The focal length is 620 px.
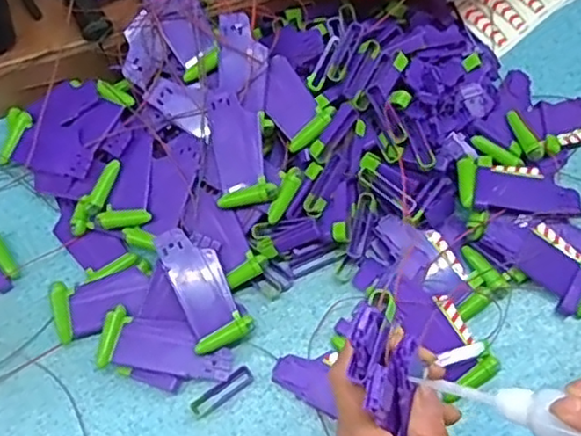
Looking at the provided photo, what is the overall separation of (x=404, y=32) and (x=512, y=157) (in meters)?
0.126

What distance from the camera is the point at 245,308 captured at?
1.467 ft

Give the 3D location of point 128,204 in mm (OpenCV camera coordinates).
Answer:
(-120, -10, 463)

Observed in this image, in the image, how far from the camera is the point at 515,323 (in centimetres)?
43.5

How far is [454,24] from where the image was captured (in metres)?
0.515

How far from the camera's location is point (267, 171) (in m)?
0.454

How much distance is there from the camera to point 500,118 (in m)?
0.477

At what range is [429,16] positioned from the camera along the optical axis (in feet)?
1.636

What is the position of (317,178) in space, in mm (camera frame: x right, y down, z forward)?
(20, -28, 452)

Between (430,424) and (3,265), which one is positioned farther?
(3,265)

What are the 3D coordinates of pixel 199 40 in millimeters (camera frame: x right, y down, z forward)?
(-68, -132, 465)

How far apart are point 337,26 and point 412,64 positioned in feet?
0.210

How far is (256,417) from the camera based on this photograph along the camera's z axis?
1.379ft

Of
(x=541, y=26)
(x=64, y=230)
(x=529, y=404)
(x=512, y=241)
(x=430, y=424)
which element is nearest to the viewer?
(x=529, y=404)

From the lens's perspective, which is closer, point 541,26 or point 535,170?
point 535,170

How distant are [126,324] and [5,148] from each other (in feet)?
0.600

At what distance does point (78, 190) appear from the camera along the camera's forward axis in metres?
0.465

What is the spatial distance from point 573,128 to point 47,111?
0.410 metres

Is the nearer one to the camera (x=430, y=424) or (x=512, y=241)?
(x=430, y=424)

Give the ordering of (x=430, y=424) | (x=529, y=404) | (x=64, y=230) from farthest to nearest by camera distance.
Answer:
(x=64, y=230)
(x=430, y=424)
(x=529, y=404)

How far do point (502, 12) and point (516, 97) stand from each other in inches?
3.42

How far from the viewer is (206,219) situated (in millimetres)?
451

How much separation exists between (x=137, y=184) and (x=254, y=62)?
0.411 ft
